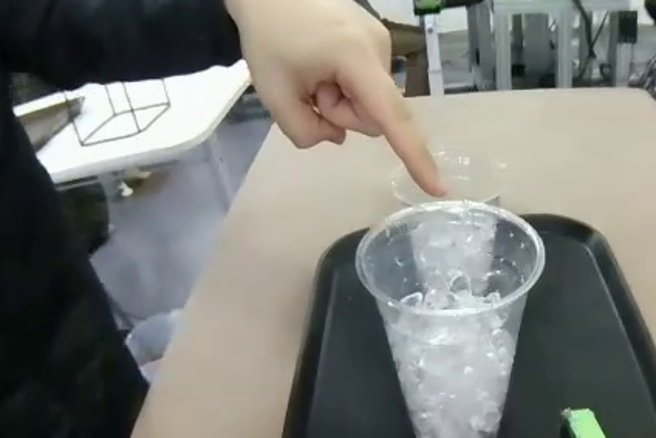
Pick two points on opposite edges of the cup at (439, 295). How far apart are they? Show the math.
Real span ≈ 12.5 cm
Opposite edges: (408, 412), (465, 203)
Span in pixels = √((465 - 408)² + (412 - 203)²) = 217 px
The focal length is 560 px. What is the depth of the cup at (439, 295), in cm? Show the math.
Depth = focal length · real span / span in pixels = 560 · 12.5 / 217 = 32.3 cm
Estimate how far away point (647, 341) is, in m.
0.394
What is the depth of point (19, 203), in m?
0.369
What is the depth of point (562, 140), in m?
0.697
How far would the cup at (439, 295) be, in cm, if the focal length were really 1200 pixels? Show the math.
Depth = focal length · real span / span in pixels = 1200 · 12.5 / 217 = 69.1 cm
